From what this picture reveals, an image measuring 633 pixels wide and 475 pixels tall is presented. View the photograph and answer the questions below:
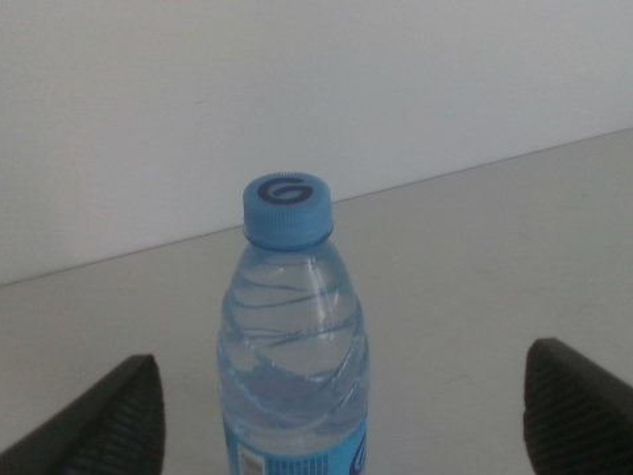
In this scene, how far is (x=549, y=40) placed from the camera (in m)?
0.541

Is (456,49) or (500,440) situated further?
(456,49)

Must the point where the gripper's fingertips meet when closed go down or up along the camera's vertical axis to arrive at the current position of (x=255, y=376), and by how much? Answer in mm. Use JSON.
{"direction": "down", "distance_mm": 24}

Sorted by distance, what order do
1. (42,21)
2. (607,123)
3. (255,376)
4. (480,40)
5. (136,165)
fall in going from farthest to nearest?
(607,123) > (480,40) > (136,165) > (42,21) > (255,376)

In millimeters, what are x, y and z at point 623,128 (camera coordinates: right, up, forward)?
(335, 119, 650)

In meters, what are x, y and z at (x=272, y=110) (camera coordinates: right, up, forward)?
(-0.034, 0.097, 0.456)

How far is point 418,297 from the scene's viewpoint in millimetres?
420

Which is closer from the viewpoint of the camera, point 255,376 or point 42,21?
point 255,376

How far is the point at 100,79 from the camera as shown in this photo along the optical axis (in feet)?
1.290

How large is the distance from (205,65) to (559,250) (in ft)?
0.995

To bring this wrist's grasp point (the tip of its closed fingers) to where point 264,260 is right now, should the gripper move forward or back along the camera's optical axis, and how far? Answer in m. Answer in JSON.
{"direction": "forward", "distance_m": 0.102}

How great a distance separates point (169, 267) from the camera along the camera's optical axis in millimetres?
451

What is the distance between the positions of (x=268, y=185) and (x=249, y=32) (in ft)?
0.771

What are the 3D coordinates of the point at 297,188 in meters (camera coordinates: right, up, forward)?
(-0.007, 0.018, 0.220)

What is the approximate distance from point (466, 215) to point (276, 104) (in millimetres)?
189

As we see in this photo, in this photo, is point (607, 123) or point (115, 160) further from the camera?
point (607, 123)

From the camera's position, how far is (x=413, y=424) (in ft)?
1.074

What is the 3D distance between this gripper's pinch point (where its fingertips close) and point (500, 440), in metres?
0.233

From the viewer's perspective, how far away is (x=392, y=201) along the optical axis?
0.535 meters

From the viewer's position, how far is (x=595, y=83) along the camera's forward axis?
59.6 cm

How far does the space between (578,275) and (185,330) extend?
11.29 inches

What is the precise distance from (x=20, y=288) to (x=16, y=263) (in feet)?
0.063

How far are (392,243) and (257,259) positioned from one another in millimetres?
269

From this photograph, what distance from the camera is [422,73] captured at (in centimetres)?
49.8

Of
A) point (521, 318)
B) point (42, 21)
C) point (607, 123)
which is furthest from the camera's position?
point (607, 123)

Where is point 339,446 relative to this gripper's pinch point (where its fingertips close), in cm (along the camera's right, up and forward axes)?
(0.3, -5.7, 13.3)

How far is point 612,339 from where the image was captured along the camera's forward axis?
15.11 inches
